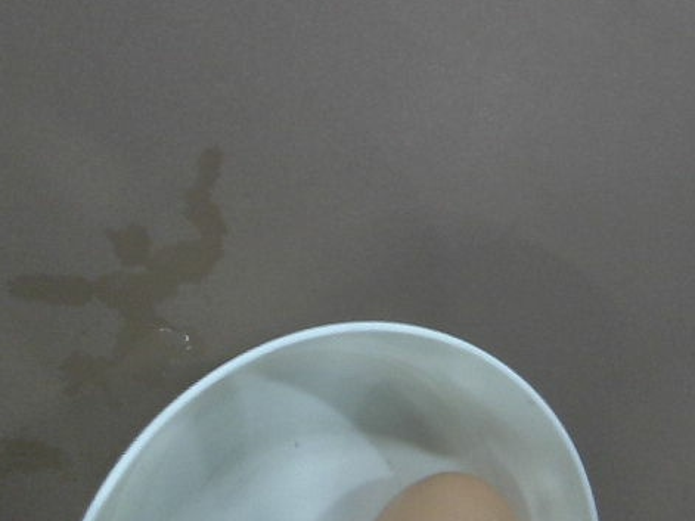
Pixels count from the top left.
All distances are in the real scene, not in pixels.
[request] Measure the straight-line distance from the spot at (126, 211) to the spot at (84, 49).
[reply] Estimated: 4.0 centimeters.
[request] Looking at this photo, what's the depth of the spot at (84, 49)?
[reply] 16.4 centimeters or so.
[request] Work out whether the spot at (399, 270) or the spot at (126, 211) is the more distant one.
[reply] The spot at (399, 270) is the farther one.
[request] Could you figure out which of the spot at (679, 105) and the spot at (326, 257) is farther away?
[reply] Farther: the spot at (679, 105)
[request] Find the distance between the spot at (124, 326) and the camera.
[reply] About 16.8 centimeters.
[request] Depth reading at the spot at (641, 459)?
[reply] The spot at (641, 459) sits about 22.6 centimeters away.
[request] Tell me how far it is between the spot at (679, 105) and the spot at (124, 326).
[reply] I get 19.0 centimeters.
